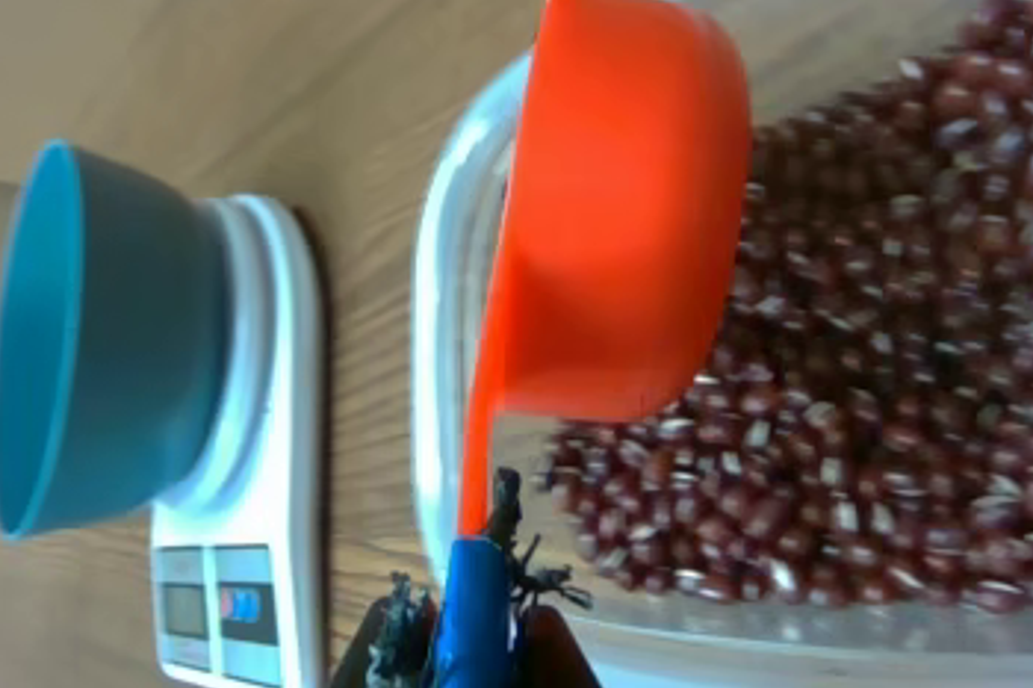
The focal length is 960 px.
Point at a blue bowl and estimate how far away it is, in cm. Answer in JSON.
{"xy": [113, 290], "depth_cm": 34.4}
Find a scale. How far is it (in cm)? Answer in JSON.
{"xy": [240, 515], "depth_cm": 39.6}
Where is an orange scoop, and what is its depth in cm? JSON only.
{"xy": [627, 196], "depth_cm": 11.3}
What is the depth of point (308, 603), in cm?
36.7
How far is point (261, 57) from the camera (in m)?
0.514
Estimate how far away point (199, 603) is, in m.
0.432
